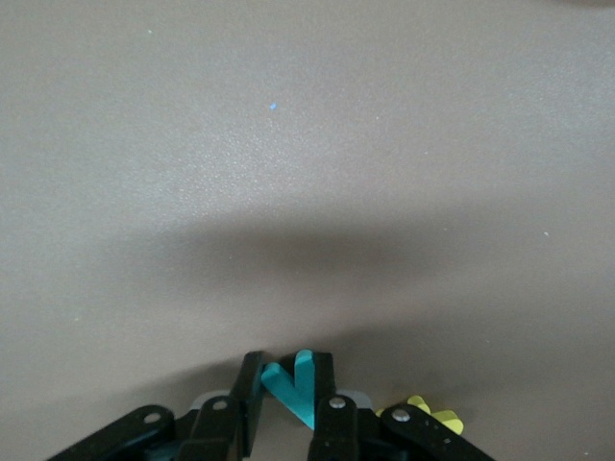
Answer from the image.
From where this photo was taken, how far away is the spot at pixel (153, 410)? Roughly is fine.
Approximately 11 cm.
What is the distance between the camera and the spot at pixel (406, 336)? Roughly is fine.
Approximately 16 cm.
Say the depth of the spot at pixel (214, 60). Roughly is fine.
Approximately 15 cm.
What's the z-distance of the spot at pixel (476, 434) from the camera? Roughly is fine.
Approximately 17 cm.
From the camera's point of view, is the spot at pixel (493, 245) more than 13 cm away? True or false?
True.
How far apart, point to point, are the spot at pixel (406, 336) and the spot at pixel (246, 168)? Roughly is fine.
Approximately 10 cm.
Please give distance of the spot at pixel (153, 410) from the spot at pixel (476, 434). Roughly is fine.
Approximately 14 cm.
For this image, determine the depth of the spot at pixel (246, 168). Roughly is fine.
Approximately 15 cm.
